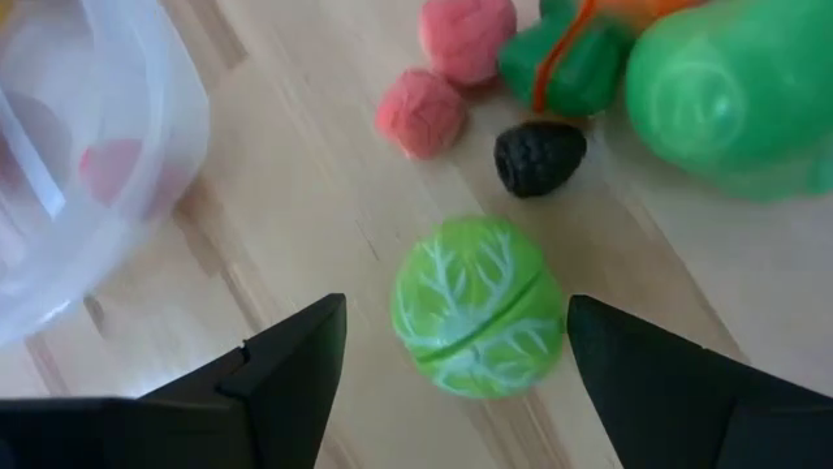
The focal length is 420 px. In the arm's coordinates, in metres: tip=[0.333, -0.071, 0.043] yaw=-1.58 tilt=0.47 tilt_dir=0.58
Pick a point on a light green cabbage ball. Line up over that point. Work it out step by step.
Light green cabbage ball: pixel (478, 300)
Where the gripper would land: (459, 312)
Error right in the image ≈ 0.006 m
Error up in the image ≈ 0.004 m
Image right, in the arm's axes = (cos(yaw), sin(yaw)) = (cos(-1.58), sin(-1.58)) = (-0.009, -1.000)
Image up, in the arm's axes = (-sin(yaw), cos(yaw)) = (1.000, -0.009)
Move = error right · image right + error up · image up = 0.006 · (-0.009, -1.000) + 0.004 · (1.000, -0.009) = (0.004, -0.006) m
Goal = tip + move = (0.333, -0.071) + (0.004, -0.006) = (0.337, -0.077) m
Length of the move = √(0.004² + (-0.006)²) = 0.007 m
Already lined up (within 0.02 m)? 0.007 < 0.02, so yes
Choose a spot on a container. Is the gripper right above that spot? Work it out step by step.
Container: pixel (68, 115)
Where the gripper would land: (459, 312)
Error right in the image ≈ -0.189 m
Error up in the image ≈ 0.080 m
Image right, in the arm's axes = (cos(yaw), sin(yaw)) = (cos(-1.58), sin(-1.58)) = (-0.009, -1.000)
Image up, in the arm's axes = (-sin(yaw), cos(yaw)) = (1.000, -0.009)
Move = error right · image right + error up · image up = -0.189 · (-0.009, -1.000) + 0.080 · (1.000, -0.009) = (0.082, 0.188) m
Goal = tip + move = (0.333, -0.071) + (0.082, 0.188) = (0.415, 0.117) m
Length of the move = √(0.082² + 0.188²) = 0.205 m
Lined up (within 0.02 m)? 0.205 ≥ 0.02, so no
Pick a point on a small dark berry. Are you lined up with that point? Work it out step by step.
Small dark berry: pixel (542, 147)
Where the gripper would land: (459, 312)
Error right in the image ≈ 0.022 m
Error up in the image ≈ 0.045 m
Image right, in the arm's axes = (cos(yaw), sin(yaw)) = (cos(-1.58), sin(-1.58)) = (-0.009, -1.000)
Image up, in the arm's axes = (-sin(yaw), cos(yaw)) = (1.000, -0.009)
Move = error right · image right + error up · image up = 0.022 · (-0.009, -1.000) + 0.045 · (1.000, -0.009) = (0.045, -0.022) m
Goal = tip + move = (0.333, -0.071) + (0.045, -0.022) = (0.378, -0.093) m
Length of the move = √(0.045² + (-0.022)²) = 0.050 m
Lined up (within 0.02 m)? 0.050 ≥ 0.02, so no
